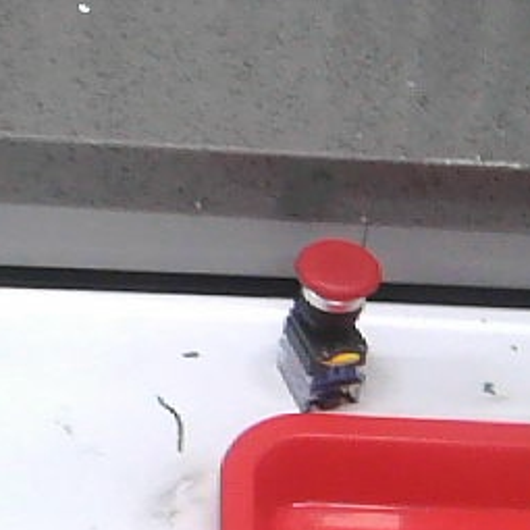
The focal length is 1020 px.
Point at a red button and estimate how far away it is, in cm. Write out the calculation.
Pixel: (335, 269)
Edges: (296, 270), (381, 270)
Apparent size = 381 − 296 = 85 px
Physical size ≈ 3.8 cm
Distance from the camera = focal length × physical size / apparent size = 1020 × 3.8 / 85 = 45.6 cm
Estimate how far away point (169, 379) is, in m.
0.489
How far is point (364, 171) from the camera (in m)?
0.501
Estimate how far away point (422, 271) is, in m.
0.540
